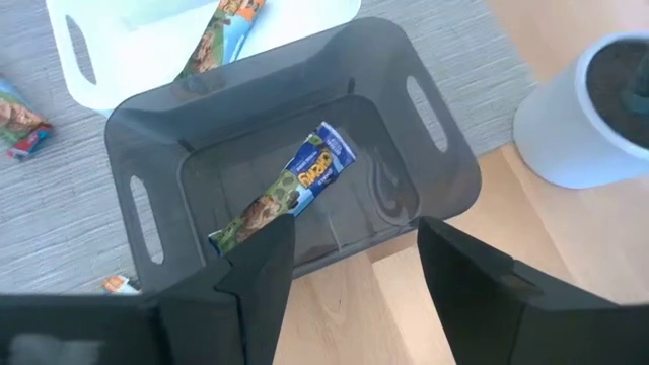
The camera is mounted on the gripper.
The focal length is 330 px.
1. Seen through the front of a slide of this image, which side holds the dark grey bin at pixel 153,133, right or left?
left
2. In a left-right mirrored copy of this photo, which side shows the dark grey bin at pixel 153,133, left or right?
right
